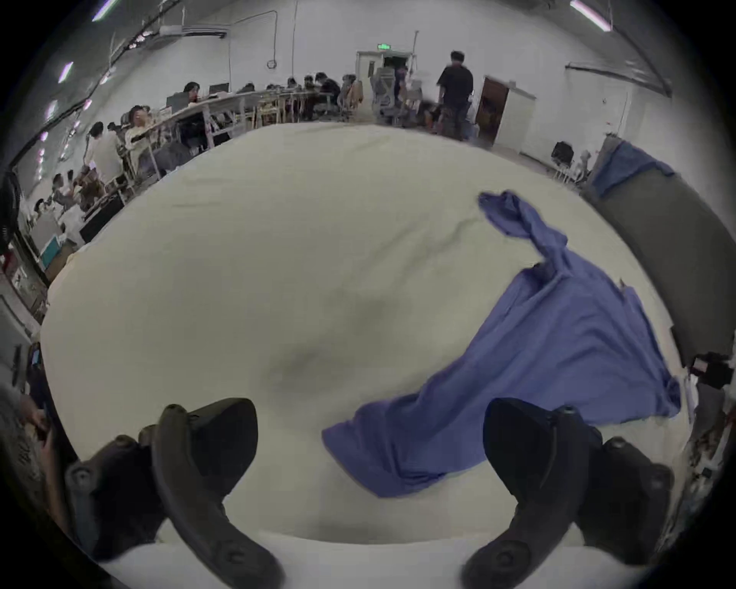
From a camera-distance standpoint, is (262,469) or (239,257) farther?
(239,257)

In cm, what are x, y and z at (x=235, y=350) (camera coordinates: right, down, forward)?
(-11.7, 4.9, 16.6)

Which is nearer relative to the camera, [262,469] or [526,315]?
[262,469]

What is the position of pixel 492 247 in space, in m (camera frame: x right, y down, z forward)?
(0.187, -0.071, 0.292)

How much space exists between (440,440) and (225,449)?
139 mm

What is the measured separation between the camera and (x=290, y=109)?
3380 millimetres

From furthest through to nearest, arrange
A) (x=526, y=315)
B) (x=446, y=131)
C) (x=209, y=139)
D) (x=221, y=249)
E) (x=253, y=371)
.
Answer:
(x=446, y=131) → (x=209, y=139) → (x=221, y=249) → (x=526, y=315) → (x=253, y=371)

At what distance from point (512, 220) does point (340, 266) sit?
13.30 inches

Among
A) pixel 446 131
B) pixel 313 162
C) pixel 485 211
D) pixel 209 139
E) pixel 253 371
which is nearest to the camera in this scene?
pixel 253 371

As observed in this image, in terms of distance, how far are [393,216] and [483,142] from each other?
21.853ft

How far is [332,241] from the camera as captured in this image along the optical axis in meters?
0.27

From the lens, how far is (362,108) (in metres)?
3.97

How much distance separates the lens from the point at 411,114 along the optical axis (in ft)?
9.80

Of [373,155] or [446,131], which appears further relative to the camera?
[446,131]

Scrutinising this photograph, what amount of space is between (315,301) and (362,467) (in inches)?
5.85

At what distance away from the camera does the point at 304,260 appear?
24.1 centimetres

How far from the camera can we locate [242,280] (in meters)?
0.22

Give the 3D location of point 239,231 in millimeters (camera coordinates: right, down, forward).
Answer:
(-184, -91, 270)

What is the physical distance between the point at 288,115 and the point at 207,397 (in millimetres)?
5473

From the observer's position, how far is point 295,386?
0.15 metres

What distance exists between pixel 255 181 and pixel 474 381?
510 mm

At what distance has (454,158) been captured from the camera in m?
0.62

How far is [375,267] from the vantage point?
0.24 metres
